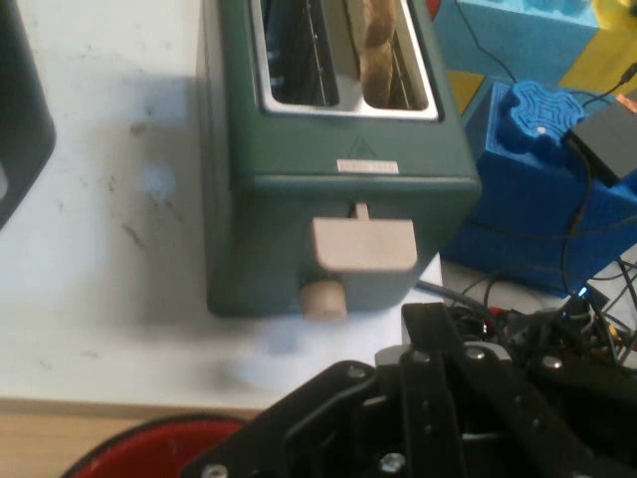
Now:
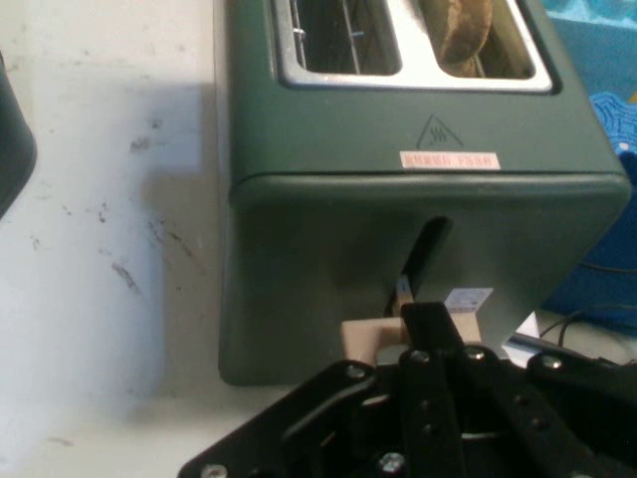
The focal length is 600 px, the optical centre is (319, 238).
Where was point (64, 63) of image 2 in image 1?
[71, 56]
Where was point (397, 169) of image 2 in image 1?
[335, 172]
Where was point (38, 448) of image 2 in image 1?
[74, 357]
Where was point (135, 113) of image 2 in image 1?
[133, 102]
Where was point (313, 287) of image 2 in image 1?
[278, 245]
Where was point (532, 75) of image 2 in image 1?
[426, 107]
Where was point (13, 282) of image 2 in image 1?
[45, 237]
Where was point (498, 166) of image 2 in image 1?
[397, 171]
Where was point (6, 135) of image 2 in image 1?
[37, 122]
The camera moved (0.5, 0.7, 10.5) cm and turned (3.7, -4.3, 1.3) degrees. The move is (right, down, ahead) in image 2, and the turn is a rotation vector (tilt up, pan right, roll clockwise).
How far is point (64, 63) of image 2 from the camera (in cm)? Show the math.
In image 1: (71, 56)
Lens distortion: small
With the camera's turn undone = (71, 56) rotated by (-3.7, 4.3, -1.3) degrees = (122, 107)
Parallax in x = 122 - 64 = 58 px
Pixels from centre = 122 - 319 = -197 px
Depth = (focal length × move right - pixels from centre × move ahead) / parallax = (600 × 0.5 - (-197) × 10.5) / 58 = (300 - (-2068.5)) / 58 = 2368.5 / 58 = 40.8 cm
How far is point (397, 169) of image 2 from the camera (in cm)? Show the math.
In image 1: (335, 172)
Lens distortion: small
With the camera's turn undone = (335, 172) rotated by (-3.7, 4.3, -1.3) degrees = (379, 210)
Parallax in y = 210 - 169 = 41 px
Pixels from centre = 210 - 238 = -28 px
Depth = (focal length × move down - pixels from centre × move ahead) / parallax = (600 × 0.7 - (-28) × 10.5) / 41 = (420 - (-294)) / 41 = 714 / 41 = 17.4 cm
